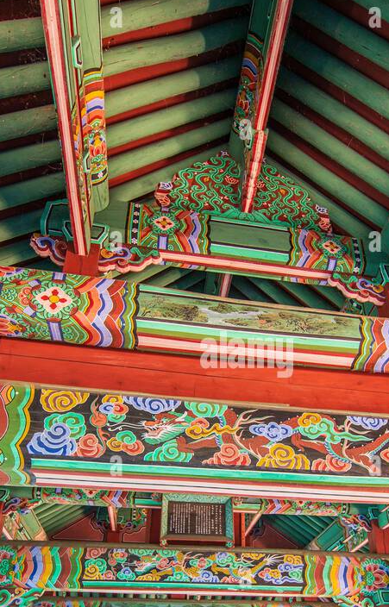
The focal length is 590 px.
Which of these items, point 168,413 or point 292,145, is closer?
point 168,413

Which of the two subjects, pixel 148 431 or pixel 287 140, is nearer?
pixel 148 431

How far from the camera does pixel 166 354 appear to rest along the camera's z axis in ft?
17.1

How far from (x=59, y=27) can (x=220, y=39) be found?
201cm

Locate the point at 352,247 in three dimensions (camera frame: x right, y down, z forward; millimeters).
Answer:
(1612, -554, 6042)

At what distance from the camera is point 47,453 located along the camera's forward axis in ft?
14.3

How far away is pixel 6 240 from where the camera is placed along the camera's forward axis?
569 centimetres

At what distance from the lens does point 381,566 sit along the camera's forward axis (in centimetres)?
929

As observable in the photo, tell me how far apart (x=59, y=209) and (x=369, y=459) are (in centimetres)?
348

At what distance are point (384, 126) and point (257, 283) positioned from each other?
285cm

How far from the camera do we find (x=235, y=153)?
617cm

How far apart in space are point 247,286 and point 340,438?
3348mm

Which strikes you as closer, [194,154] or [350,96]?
[350,96]

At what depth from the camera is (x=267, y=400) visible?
501cm

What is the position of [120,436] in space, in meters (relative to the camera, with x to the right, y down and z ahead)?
(-0.56, 1.02, 4.47)

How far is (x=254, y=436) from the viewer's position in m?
4.62

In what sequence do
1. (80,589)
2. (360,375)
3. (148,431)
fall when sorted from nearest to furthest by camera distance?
(148,431) → (360,375) → (80,589)

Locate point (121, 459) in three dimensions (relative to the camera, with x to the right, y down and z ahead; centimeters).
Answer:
(-55, 119, 440)

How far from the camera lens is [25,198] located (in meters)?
5.39

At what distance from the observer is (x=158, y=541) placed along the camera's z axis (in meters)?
11.3

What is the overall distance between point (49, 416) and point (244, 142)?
111 inches

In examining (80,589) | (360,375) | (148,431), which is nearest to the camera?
(148,431)

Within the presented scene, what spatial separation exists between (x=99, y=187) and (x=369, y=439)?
3.10 metres
